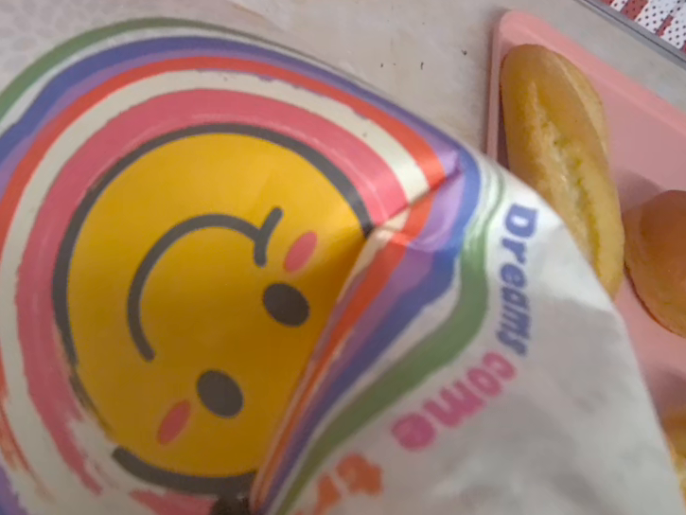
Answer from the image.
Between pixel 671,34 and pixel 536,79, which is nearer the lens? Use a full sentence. Weighing pixel 536,79 against pixel 671,34 for camera distance, the nearer is pixel 536,79.
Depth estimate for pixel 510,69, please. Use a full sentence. Along the camera's viewing axis, pixel 510,69 is 439 mm out.
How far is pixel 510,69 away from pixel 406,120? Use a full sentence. The straight-line distance between pixel 510,69 and pixel 406,120 is 324 mm.
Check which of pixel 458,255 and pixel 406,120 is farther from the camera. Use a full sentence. Of pixel 458,255 and pixel 406,120, the camera is farther from pixel 406,120.
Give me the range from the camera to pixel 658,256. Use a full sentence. The picture puts pixel 658,256 at a depth of 440 mm.
